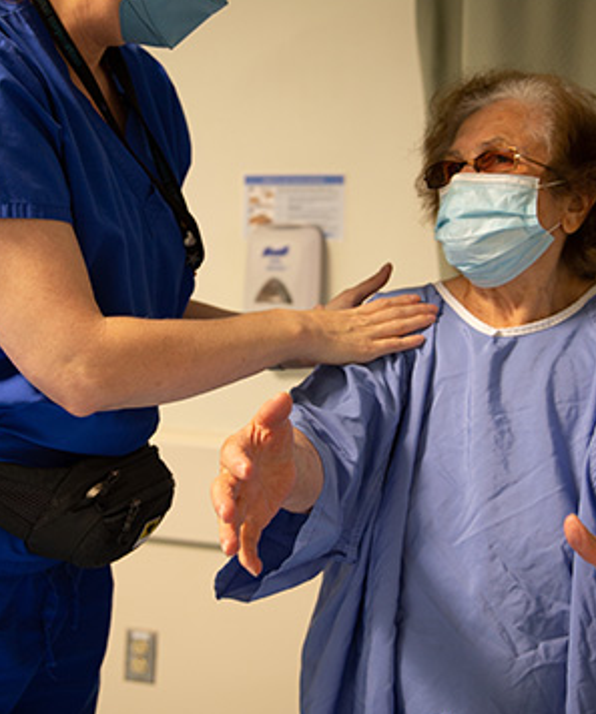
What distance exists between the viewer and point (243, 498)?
117cm

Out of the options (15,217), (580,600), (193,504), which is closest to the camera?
(15,217)

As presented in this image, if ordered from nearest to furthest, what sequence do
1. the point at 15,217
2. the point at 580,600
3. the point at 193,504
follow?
the point at 15,217
the point at 580,600
the point at 193,504

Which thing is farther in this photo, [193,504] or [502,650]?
[193,504]

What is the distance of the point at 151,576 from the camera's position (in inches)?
105

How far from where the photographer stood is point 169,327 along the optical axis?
1250mm

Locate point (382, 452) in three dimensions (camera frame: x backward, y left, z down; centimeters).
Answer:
(-152, -11, 12)

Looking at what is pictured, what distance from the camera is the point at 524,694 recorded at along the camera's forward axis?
142 cm

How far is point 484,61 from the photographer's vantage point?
2151 millimetres

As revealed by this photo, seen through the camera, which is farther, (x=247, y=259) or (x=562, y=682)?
(x=247, y=259)

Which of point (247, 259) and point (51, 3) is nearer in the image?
point (51, 3)

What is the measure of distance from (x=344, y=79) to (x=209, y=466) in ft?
3.10

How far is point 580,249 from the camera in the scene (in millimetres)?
1644

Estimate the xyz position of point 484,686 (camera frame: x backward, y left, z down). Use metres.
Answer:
(-1.42, -0.22, 0.39)

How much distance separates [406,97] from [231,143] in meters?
0.43

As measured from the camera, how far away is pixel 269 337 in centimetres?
134

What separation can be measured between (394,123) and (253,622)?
118cm

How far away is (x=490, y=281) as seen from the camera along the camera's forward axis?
5.06 feet

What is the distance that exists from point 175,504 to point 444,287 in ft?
3.77

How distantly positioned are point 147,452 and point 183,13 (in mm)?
543

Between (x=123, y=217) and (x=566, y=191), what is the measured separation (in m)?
0.62

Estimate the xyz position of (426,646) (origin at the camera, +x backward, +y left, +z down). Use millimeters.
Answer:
(-1455, -158, 357)

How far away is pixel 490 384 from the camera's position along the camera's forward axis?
1505 millimetres
